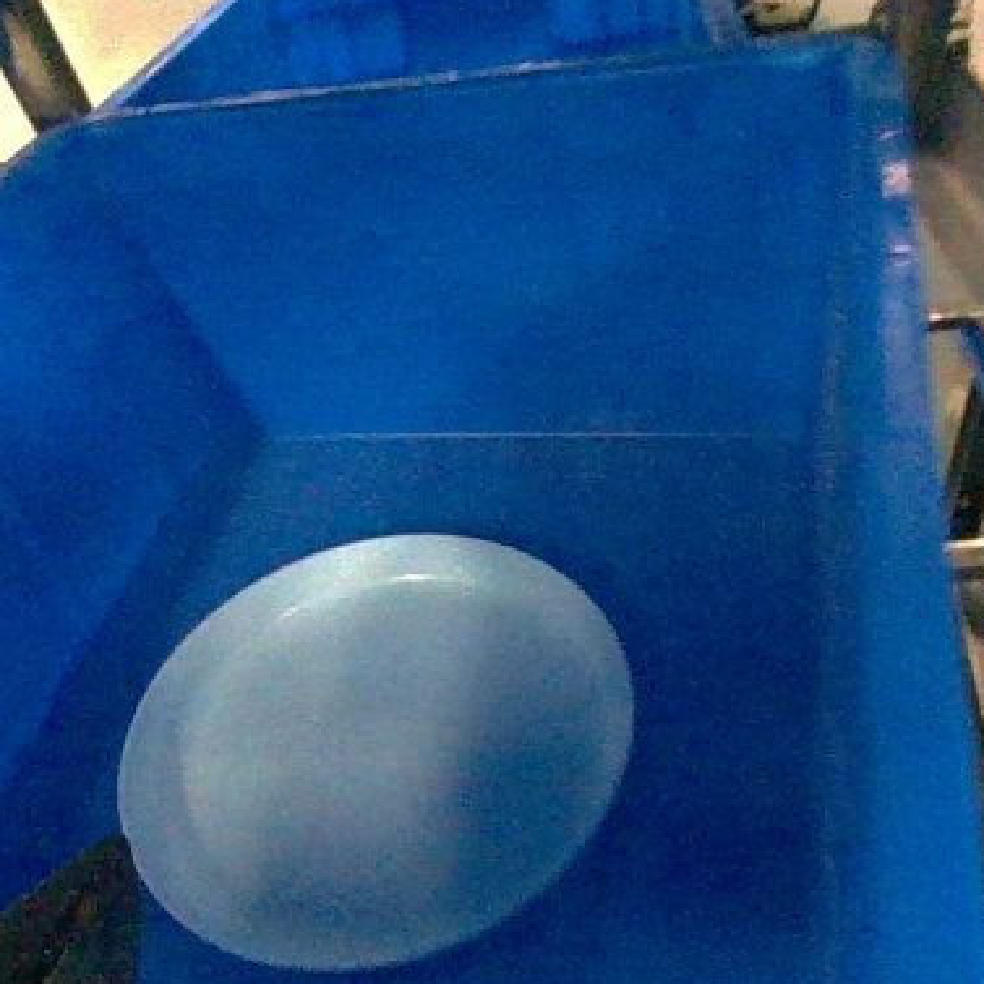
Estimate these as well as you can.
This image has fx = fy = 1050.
1. Figure out whether the tray lies left or right of the hand.
left
2. How far forward along the gripper's axis does the tray sit relative to the gripper's fingertips? In cm, please. Number only.
24.5
